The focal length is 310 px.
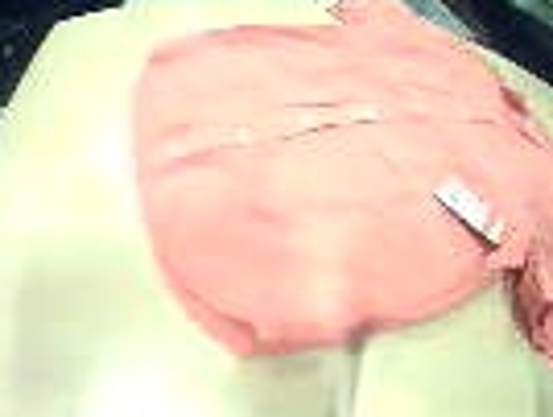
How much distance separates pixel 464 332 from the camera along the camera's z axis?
0.281 meters

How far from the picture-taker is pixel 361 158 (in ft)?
1.123

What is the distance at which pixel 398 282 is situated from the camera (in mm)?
295

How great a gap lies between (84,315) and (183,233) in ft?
0.421

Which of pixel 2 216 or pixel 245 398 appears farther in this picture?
pixel 2 216

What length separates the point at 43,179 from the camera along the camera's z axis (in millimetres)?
324

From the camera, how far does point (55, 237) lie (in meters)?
0.287

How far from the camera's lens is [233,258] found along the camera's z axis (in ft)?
0.946

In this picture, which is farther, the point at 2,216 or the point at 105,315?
the point at 2,216

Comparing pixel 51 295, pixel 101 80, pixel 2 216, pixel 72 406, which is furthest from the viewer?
pixel 101 80

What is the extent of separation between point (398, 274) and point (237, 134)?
216 mm

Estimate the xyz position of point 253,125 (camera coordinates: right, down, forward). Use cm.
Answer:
(-2.2, -9.1, 35.8)

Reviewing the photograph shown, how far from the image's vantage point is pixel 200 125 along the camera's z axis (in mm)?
353

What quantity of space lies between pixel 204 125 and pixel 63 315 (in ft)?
0.829

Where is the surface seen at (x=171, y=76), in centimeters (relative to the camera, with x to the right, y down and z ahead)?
(-12.5, -18.2, 40.7)

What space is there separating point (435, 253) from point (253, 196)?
192 mm

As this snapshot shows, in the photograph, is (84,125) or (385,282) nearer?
(385,282)

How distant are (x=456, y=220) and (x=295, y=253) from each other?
0.608ft

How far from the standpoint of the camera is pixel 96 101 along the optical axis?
389 mm

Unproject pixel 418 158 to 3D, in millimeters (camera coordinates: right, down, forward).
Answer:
(154, -62, 350)

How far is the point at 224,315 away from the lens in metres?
0.257

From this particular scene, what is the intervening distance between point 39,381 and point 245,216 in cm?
26.7

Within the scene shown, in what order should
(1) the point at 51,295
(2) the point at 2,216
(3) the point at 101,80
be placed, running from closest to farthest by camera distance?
1. (1) the point at 51,295
2. (2) the point at 2,216
3. (3) the point at 101,80
